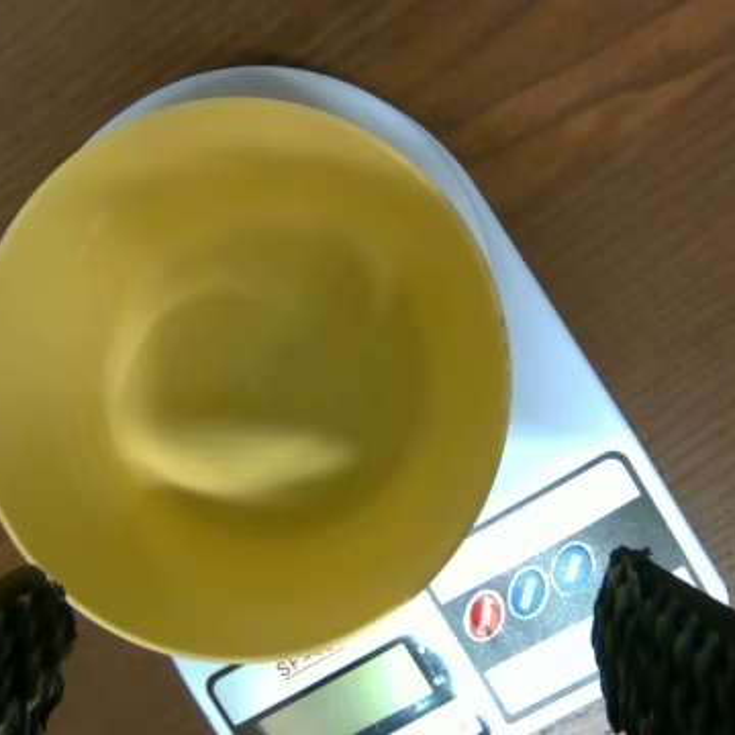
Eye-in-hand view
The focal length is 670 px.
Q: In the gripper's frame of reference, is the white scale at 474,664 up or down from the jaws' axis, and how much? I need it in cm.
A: 9.0 centimeters down
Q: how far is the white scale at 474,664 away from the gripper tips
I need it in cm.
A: 11.8 centimeters
